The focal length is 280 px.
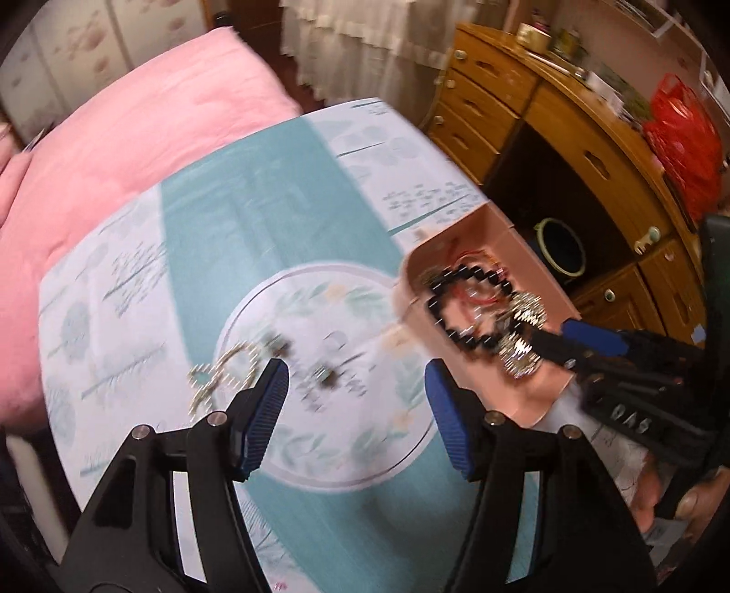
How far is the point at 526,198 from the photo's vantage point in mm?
1019

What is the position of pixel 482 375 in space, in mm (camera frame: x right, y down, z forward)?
(115, 80, 233)

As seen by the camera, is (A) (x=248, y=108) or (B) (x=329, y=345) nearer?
(B) (x=329, y=345)

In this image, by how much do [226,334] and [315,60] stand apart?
5.463 feet

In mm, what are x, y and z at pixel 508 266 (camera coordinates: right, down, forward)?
(156, -24, 264)

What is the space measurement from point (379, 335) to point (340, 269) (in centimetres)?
7.0

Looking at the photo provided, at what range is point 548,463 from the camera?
0.06 metres

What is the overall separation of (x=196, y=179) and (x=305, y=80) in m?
1.69

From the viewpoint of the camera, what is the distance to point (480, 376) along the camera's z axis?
0.23 meters

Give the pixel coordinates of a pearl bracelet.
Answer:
[224,370]

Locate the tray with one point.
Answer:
(539, 292)

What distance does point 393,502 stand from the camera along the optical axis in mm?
183

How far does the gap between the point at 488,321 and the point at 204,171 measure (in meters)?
0.38

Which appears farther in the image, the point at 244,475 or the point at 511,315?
the point at 511,315

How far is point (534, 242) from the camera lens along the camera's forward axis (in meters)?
0.90

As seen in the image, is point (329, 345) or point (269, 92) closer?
point (329, 345)

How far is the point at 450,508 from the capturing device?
180 millimetres

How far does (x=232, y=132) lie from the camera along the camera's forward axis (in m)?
0.52

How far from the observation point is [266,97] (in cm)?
57.6
